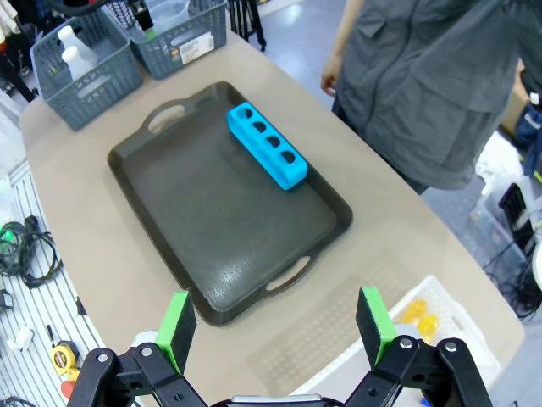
### ok so the surface at column 465, row 319 and the surface at column 196, row 55, which one is further away from the camera in this shot
The surface at column 196, row 55 is the more distant one.

### Checking: how far is the surface at column 278, row 270 from my camera right now? No need to be exact.
About 474 mm from the camera.

### What's the camera depth reading for the surface at column 353, row 136? No need to be exact.
Depth: 566 mm.

### What's the depth to the surface at column 233, row 215? No need to be exact.
It's roughly 507 mm from the lens.

### Say the depth of the surface at column 459, row 256. No need to be exact.
The camera is 478 mm from the surface at column 459, row 256.

### What is the true 3D distance from the surface at column 459, row 256 to the surface at column 465, row 319? No need to be exact.
Around 139 mm, point to point.

### What's the camera's distance to the surface at column 469, row 117? No need to be exact.
Its depth is about 434 mm.

